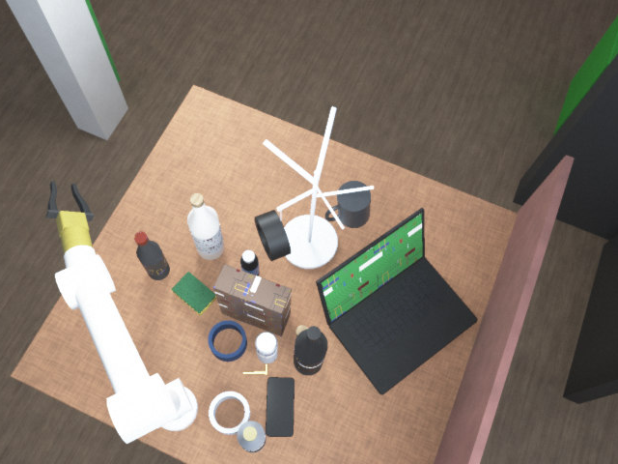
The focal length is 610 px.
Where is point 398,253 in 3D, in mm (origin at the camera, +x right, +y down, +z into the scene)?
(230, 56, 1575)

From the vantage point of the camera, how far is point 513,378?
2.479m

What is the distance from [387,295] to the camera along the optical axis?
1.625 metres

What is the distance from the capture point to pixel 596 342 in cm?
235.4

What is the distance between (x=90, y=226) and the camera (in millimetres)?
2658

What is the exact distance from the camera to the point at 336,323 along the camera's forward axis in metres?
1.590

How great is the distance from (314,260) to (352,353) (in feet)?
0.882

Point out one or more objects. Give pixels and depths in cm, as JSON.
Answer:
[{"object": "bottle", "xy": [310, 351], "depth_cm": 134.9}, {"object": "mug", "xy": [351, 206], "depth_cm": 139.9}, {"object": "can", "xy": [266, 347], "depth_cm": 143.6}]

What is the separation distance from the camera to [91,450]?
2303 mm

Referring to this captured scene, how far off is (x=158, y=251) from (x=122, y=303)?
0.676 feet

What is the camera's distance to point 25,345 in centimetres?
244.5

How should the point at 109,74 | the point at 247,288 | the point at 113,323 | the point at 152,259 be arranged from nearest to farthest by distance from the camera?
the point at 113,323
the point at 247,288
the point at 152,259
the point at 109,74

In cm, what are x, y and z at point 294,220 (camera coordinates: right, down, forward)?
(-3.9, -3.1, 169.6)

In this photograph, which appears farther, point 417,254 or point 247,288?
point 417,254

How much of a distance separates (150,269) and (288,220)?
404 mm

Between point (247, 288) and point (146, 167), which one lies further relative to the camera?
point (146, 167)

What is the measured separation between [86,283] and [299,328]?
593 mm

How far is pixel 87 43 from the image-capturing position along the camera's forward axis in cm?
237.2
